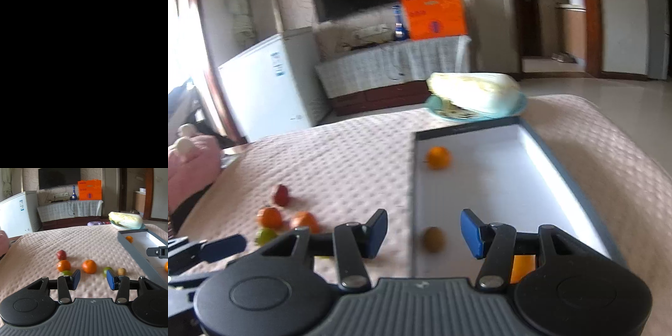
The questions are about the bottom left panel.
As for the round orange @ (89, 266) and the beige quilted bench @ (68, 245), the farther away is the beige quilted bench.
